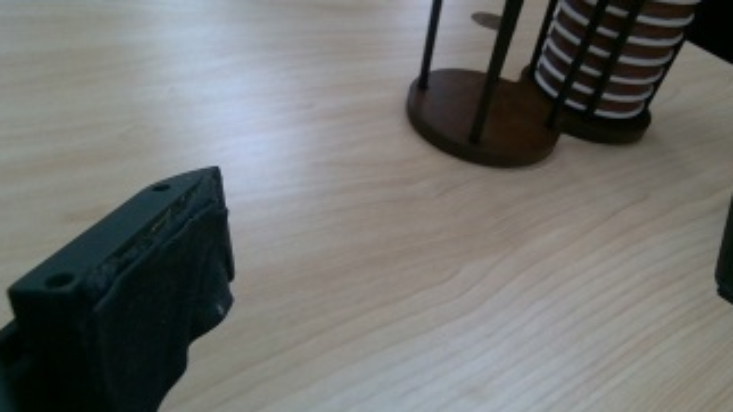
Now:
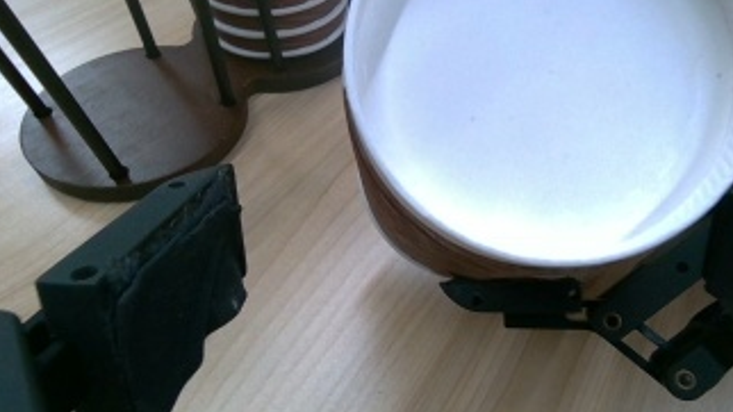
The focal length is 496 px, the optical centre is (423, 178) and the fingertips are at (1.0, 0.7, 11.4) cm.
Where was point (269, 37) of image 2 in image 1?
[595, 94]
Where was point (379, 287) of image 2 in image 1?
[668, 287]
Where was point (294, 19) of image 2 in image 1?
[618, 88]
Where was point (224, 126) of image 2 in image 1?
[542, 141]
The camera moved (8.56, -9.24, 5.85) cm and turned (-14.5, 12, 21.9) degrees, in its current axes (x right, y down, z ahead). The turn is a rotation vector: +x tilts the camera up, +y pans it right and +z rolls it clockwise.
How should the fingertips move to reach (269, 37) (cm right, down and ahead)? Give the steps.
Match in image 1: (595, 94)
Lens distortion: small
With the camera's turn undone = (595, 94) rotated by (14.5, -12, -21.9) degrees = (428, -78)
Parallax in x = 428 - 269 = 159 px
Pixels from centre = 428 - 423 = 5 px
Depth = (focal length * move right - pixels from centre * move ahead) / parallax = (496 * 8.56 - 5 * 5.85) / 159 = (4245.76 - 29.25) / 159 = 4216.51 / 159 = 26.5 cm
Right of the camera = (x - centre x) * depth / focal length = (269 - 423) * 26.5 / 496 = -8.2 cm
Down from the camera = (y - centre y) * depth / focal length = (37 - 178) * 26.5 / 496 = -7.5 cm
Offset = (right, down, depth) - fingertips = (-8.2, -7.5, 26.5) - (1.0, 0.7, 11.4) = (-9.2, -8.2, 15.1) cm
Is that point where the fingertips would close? no
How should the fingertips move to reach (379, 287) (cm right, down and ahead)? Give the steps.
Match in image 1: (668, 287)
Lens distortion: small
With the camera's turn undone = (668, 287) rotated by (14.5, -12, -21.9) degrees = (549, 87)
Parallax in y = 87 - 287 = -200 px
Pixels from centre = 87 - 178 = -91 px
Depth = (focal length * move down - pixels from centre * move ahead) / parallax = (496 * (-9.24) - (-91) * 5.85) / (-200) = (-4583.04 - (-532.35)) / (-200) = -4050.69 / (-200) = 20.3 cm
Right of the camera = (x - centre x) * depth / focal length = (379 - 423) * 20.3 / 496 = -1.8 cm
Down from the camera = (y - centre y) * depth / focal length = (287 - 178) * 20.3 / 496 = 4.5 cm
Offset = (right, down, depth) - fingertips = (-1.8, 4.5, 20.3) - (1.0, 0.7, 11.4) = (-2.8, 3.8, 8.9) cm
Is that point where the fingertips would close? no
